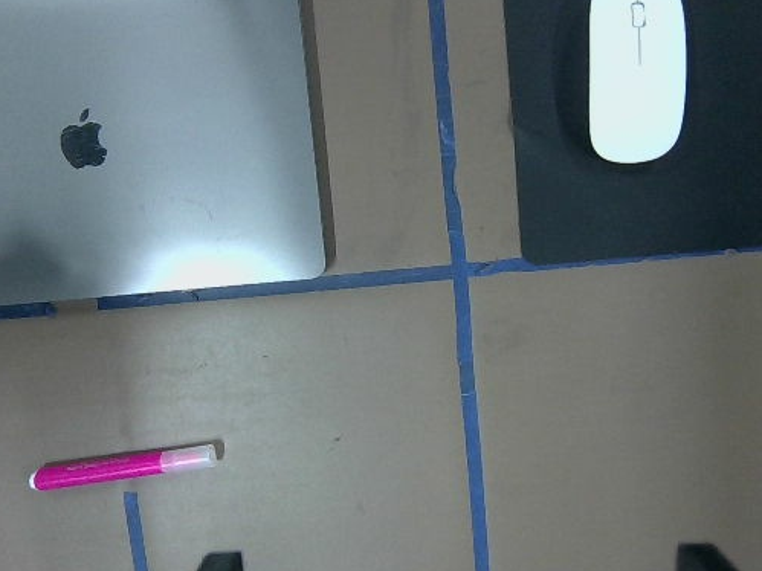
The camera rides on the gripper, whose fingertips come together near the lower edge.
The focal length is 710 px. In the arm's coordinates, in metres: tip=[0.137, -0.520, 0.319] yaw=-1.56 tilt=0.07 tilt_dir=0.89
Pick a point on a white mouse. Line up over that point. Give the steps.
White mouse: at (639, 64)
Spot straight below the gripper: (448, 360)
Offset right in the image ≈ 0.119 m
Offset up in the image ≈ 0.185 m
Image right, in the arm's axes = (cos(yaw), sin(yaw)) = (cos(-1.56), sin(-1.56)) = (0.011, -1.000)
Image up, in the arm's axes = (-sin(yaw), cos(yaw)) = (1.000, 0.011)
Move = offset right * image right + offset up * image up = 0.119 * (0.011, -1.000) + 0.185 * (1.000, 0.011) = (0.186, -0.117) m
Target = tip + move = (0.137, -0.520) + (0.186, -0.117) = (0.323, -0.637) m
Distance to move = sqrt(0.186^2 + (-0.117)^2) = 0.220 m
Lined up already (within 0.02 m)? 0.220 >= 0.02, so no
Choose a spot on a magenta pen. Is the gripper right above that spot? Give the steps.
Magenta pen: at (119, 467)
Spot straight below the gripper: (448, 360)
Offset right in the image ≈ -0.231 m
Offset up in the image ≈ -0.074 m
Image right, in the arm's axes = (cos(yaw), sin(yaw)) = (cos(-1.56), sin(-1.56)) = (0.011, -1.000)
Image up, in the arm's axes = (-sin(yaw), cos(yaw)) = (1.000, 0.011)
Move = offset right * image right + offset up * image up = -0.231 * (0.011, -1.000) + (-0.074) * (1.000, 0.011) = (-0.077, 0.230) m
Target = tip + move = (0.137, -0.520) + (-0.077, 0.230) = (0.060, -0.290) m
Distance to move = sqrt((-0.077)^2 + 0.230^2) = 0.243 m
Lined up (within 0.02 m)? 0.243 >= 0.02, so no
